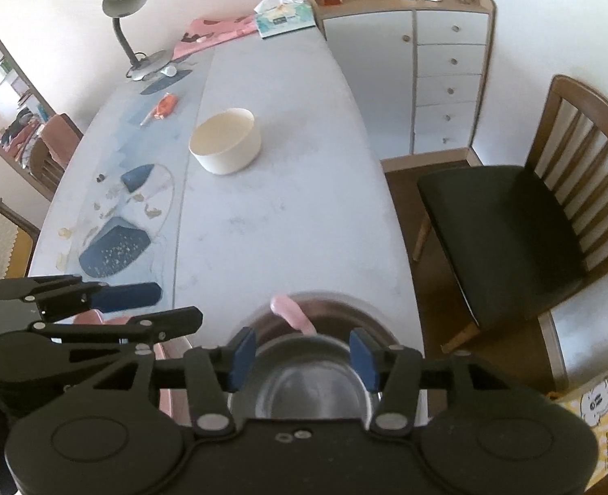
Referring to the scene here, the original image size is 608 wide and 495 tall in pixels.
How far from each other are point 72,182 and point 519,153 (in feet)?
4.63

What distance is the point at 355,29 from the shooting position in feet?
2.40

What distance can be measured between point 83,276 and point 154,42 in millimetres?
1034

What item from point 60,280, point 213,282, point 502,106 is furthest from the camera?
point 502,106

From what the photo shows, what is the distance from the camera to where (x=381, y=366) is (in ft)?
0.29

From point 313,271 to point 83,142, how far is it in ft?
2.85

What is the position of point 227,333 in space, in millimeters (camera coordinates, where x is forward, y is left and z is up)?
(331, 88, -98)

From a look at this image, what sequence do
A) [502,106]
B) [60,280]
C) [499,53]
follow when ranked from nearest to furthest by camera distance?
1. [60,280]
2. [499,53]
3. [502,106]

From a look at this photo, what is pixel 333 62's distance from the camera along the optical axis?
0.57 meters

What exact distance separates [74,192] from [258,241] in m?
0.57

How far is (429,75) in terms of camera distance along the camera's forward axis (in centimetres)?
88.4

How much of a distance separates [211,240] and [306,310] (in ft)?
0.64

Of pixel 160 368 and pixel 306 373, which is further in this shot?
pixel 306 373

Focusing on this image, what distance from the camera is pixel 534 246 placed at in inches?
23.19

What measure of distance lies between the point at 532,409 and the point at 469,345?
1050mm

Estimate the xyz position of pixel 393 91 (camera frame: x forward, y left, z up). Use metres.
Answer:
(0.949, -0.319, 0.561)

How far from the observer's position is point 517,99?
2.455 ft

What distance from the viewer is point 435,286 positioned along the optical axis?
3.415ft

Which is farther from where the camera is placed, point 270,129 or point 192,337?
point 270,129

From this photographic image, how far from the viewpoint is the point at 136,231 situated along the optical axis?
450 mm

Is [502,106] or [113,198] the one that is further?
[502,106]

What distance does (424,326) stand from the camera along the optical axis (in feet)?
3.23

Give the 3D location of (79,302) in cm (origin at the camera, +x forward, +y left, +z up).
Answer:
(15.3, 14.5, -3.3)
